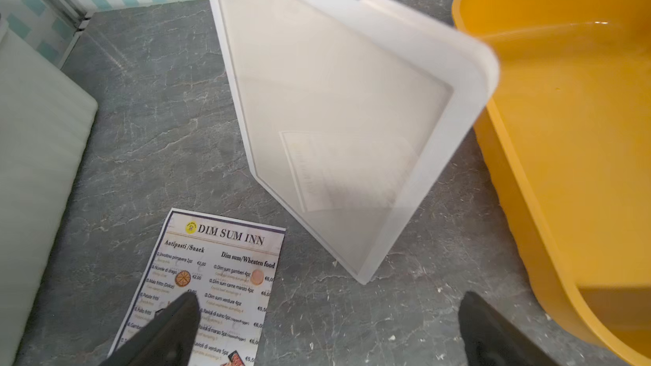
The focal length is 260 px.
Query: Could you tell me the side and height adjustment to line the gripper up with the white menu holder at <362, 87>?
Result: I'd say 1.6 cm to the right and 6.2 cm up.
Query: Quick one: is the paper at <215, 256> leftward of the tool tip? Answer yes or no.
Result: yes
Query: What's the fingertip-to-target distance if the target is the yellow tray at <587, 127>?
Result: The yellow tray is 35.6 cm away.
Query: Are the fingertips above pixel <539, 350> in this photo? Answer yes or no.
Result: Yes.
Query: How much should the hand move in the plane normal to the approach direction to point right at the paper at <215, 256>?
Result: To center the paper at <215, 256> on the tool axis, the gripper moves 11.4 cm to the left and 12.1 cm down.
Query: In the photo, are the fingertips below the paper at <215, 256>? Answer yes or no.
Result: Yes.
